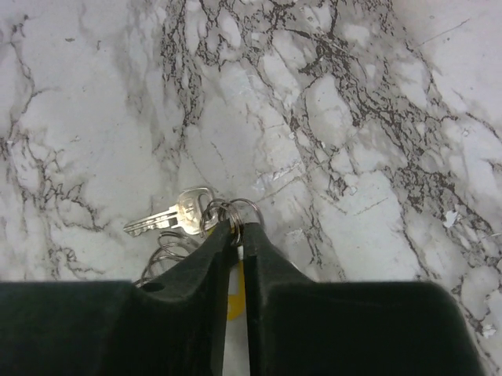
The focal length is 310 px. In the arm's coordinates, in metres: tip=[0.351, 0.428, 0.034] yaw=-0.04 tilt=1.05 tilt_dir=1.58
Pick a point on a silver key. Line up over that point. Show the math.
Silver key: pixel (183, 215)
Spot straight below the gripper: (241, 228)
Gap right in the image ~ -0.031 m
Gap up in the image ~ 0.008 m
Image right, in the arm's axes = (cos(yaw), sin(yaw)) = (cos(-0.04), sin(-0.04)) = (0.999, -0.040)
Image up, in the arm's axes = (-sin(yaw), cos(yaw)) = (0.040, 0.999)
Move = gap right * image right + gap up * image up = -0.031 * (0.999, -0.040) + 0.008 * (0.040, 0.999) = (-0.031, 0.009) m
New position = tip + move = (0.351, 0.428) + (-0.031, 0.009) = (0.320, 0.437) m
Distance to move = sqrt((-0.031)**2 + 0.009**2) = 0.032 m
Already lined up (within 0.02 m)? 0.032 >= 0.02, so no
